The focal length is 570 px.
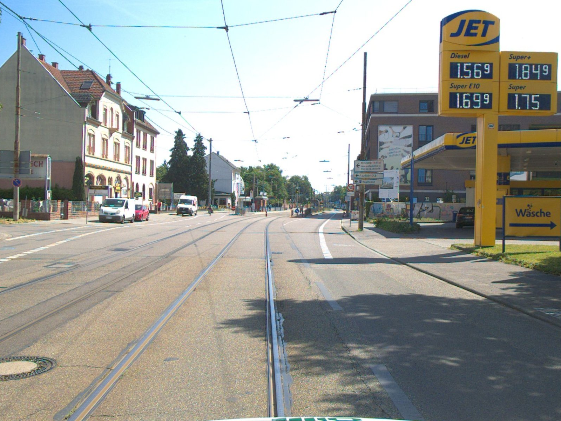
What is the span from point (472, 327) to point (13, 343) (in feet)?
17.8

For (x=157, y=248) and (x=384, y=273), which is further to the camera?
(x=157, y=248)

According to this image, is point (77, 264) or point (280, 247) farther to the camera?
point (280, 247)

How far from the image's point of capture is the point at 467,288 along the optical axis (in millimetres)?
11122

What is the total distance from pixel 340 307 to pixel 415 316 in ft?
3.92

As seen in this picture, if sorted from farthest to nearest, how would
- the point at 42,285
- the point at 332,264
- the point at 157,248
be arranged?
the point at 157,248, the point at 332,264, the point at 42,285

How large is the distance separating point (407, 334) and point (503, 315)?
7.21 feet

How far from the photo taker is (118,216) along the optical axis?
145 ft

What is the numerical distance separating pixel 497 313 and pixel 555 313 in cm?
83

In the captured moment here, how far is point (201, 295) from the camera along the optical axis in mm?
9480

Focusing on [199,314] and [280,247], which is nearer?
[199,314]

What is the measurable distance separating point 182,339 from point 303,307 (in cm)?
251

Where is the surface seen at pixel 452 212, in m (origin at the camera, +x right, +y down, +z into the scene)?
(17.27, 0.15, 56.78)

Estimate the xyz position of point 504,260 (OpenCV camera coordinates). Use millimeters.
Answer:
(6382, 1351, 16101)

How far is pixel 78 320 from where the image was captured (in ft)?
23.7

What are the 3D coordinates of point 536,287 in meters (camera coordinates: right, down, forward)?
(4.94, 1.41, 10.87)

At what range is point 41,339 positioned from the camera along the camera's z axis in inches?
245

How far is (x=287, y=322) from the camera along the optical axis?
7376mm

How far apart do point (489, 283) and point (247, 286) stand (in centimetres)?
500

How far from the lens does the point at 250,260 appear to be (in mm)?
15469

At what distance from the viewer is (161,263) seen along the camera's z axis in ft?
47.2

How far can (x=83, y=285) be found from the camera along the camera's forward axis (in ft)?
33.8

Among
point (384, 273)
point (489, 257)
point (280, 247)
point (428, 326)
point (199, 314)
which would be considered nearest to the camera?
point (428, 326)
